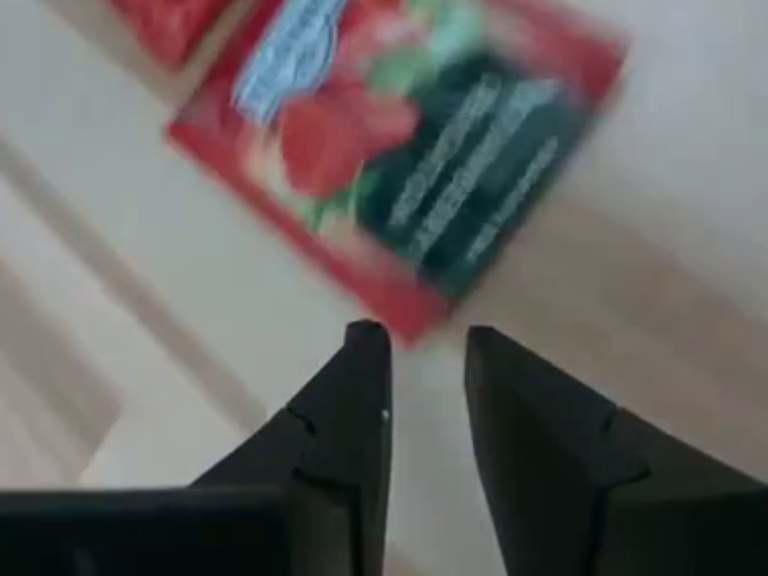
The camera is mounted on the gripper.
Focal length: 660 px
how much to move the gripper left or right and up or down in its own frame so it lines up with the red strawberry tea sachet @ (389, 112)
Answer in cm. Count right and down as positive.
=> [-0.6, -3.3]
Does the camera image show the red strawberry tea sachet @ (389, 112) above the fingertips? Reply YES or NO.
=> YES
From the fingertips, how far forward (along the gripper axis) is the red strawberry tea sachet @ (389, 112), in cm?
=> 3.3
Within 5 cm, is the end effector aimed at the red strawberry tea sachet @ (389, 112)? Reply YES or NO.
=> YES
